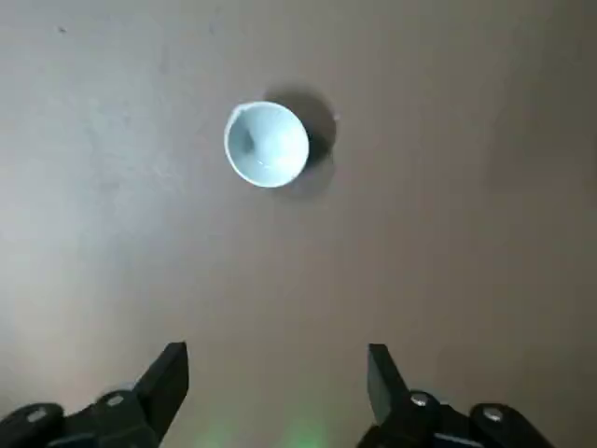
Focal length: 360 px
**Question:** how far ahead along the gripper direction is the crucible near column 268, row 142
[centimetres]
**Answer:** About 15.1 cm along the axis.

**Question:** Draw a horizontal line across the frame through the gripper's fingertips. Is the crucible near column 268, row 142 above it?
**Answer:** Yes.

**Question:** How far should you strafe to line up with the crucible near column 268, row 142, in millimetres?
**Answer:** Just about 18 mm to the left.

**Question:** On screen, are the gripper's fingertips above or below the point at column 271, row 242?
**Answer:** In the picture, the gripper's fingertips are below the point at column 271, row 242.

